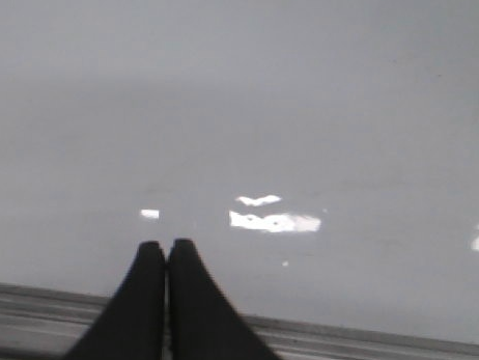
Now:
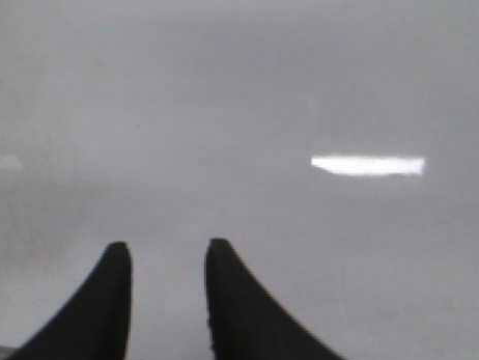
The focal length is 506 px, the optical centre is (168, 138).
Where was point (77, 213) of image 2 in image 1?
out of view
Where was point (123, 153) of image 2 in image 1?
out of view
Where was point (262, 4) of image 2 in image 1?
out of view
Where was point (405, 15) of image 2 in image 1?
out of view
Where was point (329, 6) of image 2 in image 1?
out of view
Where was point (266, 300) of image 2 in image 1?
on the gripper
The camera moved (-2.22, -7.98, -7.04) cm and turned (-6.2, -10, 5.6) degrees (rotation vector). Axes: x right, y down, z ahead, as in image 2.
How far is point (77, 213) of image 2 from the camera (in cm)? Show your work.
Match in image 1: out of view, so can't triangulate
Depth ≈ 25.1 cm
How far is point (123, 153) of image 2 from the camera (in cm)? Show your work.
Match in image 1: out of view, so can't triangulate
Depth ≈ 24.4 cm
